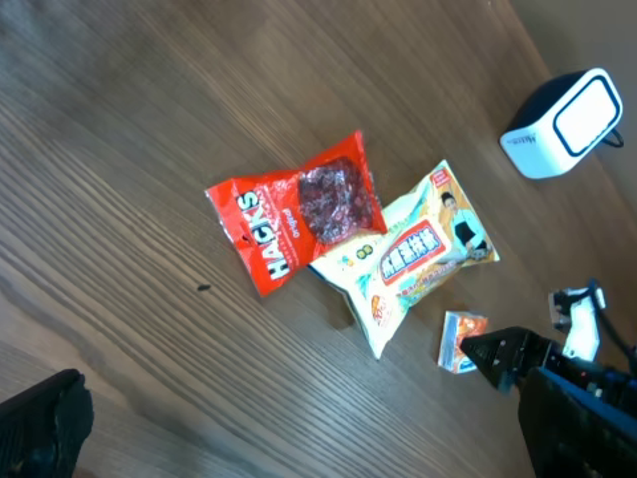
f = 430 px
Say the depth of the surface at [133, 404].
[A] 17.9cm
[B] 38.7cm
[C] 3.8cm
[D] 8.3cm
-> [B]
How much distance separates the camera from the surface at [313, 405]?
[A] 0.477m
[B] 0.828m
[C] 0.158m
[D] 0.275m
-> [A]
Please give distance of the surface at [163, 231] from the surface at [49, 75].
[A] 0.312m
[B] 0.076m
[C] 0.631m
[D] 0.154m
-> [D]
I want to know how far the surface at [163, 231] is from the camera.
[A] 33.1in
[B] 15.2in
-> [B]
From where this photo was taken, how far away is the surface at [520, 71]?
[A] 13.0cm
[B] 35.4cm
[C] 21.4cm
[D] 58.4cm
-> [D]
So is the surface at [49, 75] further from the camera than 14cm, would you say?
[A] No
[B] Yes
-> [B]
